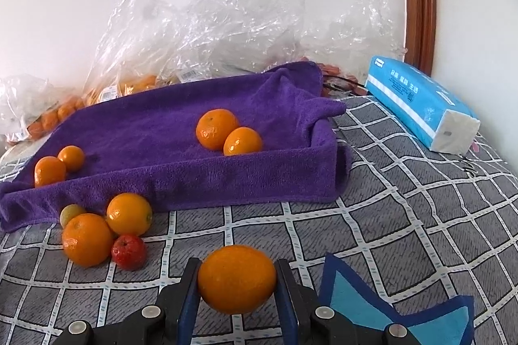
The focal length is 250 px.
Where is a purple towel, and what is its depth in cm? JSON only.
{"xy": [140, 145], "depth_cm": 25.9}
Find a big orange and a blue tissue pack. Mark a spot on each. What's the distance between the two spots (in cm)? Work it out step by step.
Big orange: pixel (214, 127), depth ≈ 21.8 cm
Blue tissue pack: pixel (431, 112), depth ≈ 18.6 cm
Gap across the image ≈ 22.4 cm
Depth gap = 21.8 - 18.6 = 3.2 cm
Distance = sqrt(gap across the image^2 + depth gap^2) = sqrt(22.4^2 + 3.2^2) = 22.6 cm
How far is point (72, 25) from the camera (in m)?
0.343
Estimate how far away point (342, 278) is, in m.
0.130
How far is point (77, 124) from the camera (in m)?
0.299
